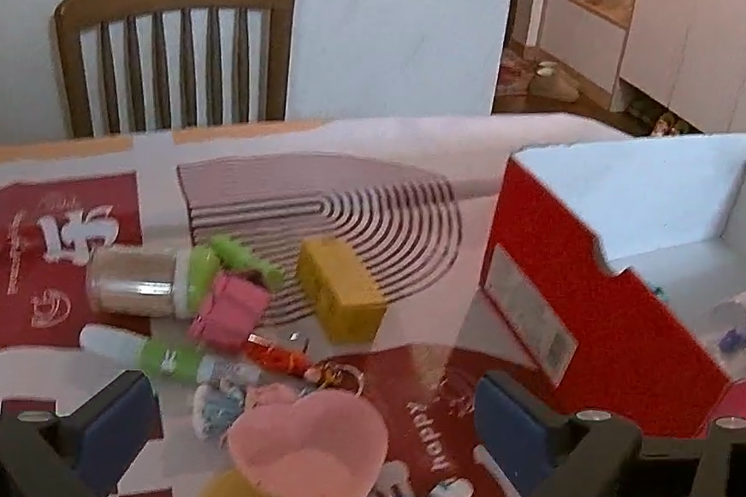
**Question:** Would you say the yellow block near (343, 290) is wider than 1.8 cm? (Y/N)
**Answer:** Y

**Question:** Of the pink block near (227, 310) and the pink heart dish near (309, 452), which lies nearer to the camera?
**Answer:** The nearer one is the pink heart dish.

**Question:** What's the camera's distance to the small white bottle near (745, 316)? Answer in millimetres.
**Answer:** Approximately 374 mm.

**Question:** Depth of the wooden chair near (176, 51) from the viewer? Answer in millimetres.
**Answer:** Maybe 1200 mm.

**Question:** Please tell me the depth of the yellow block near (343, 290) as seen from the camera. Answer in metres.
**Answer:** Estimated at 0.387 m.

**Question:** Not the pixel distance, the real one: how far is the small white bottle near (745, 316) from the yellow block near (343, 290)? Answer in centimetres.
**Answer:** Looks like 28.7 cm.

